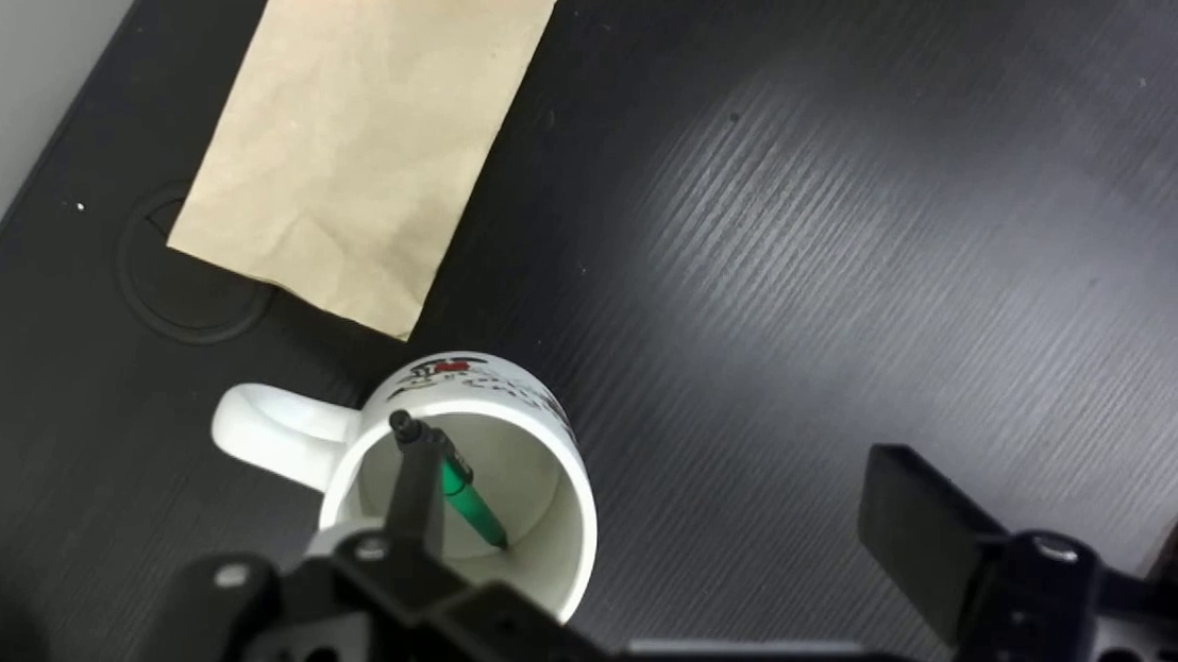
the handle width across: 4.5 cm
